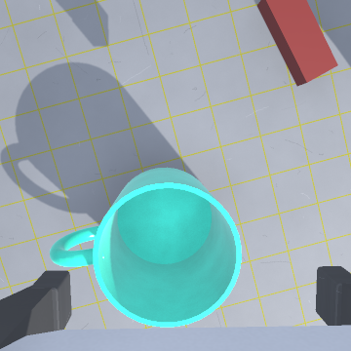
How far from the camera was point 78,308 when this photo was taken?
1.003 feet

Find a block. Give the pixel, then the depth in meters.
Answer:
(297, 38), 0.271 meters

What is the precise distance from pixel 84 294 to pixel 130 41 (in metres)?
0.215

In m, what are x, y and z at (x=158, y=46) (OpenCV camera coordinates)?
(-0.014, -0.103, 0.285)

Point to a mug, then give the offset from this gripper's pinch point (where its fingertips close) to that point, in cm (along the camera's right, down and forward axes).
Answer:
[160, 250], offset (-2.0, 1.7, 15.8)

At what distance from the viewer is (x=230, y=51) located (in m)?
0.288

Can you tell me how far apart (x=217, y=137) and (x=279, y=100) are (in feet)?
0.192

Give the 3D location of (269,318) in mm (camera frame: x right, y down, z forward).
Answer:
(82, 125, 315)

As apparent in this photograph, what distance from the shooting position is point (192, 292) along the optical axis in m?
0.238

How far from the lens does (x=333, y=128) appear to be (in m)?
0.299

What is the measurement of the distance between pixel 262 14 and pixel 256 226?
0.172 meters

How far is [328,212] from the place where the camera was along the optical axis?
307 mm

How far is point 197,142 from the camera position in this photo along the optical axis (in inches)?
11.62

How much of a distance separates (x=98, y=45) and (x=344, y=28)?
0.198 meters

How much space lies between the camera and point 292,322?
0.316 meters

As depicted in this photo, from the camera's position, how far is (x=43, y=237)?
298 mm
